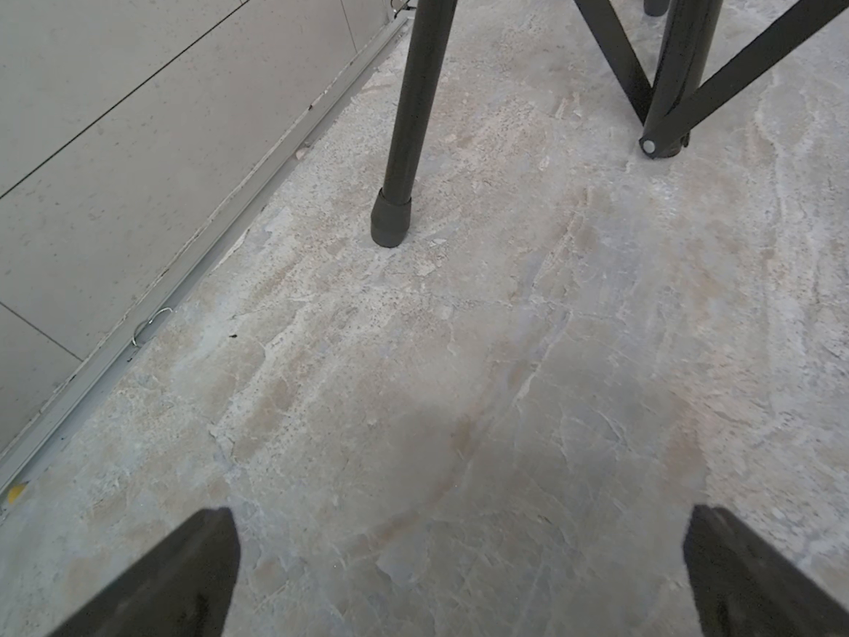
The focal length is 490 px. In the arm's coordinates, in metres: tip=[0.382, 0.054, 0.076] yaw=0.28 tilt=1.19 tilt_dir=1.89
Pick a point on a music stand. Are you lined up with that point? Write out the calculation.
Music stand: pixel (427, 38)
Going straight down, the gripper lands at: (489, 587)
Error right in the picture: about -0.010 m
Error up in the picture: about 0.139 m
Picture right, in the arm's axes = (cos(yaw), sin(yaw)) = (cos(0.28), sin(0.28)) = (0.961, 0.276)
Picture up, in the arm's axes = (-sin(yaw), cos(yaw)) = (-0.276, 0.961)
Move = error right * picture right + error up * picture up = -0.010 * (0.961, 0.276) + 0.139 * (-0.276, 0.961) = (-0.048, 0.131) m
New position = tip + move = (0.382, 0.054) + (-0.048, 0.131) = (0.334, 0.185) m
Distance to move = sqrt((-0.048)^2 + 0.131^2) = 0.140 m
Lined up (within 0.02 m)? 0.140 >= 0.02, so no
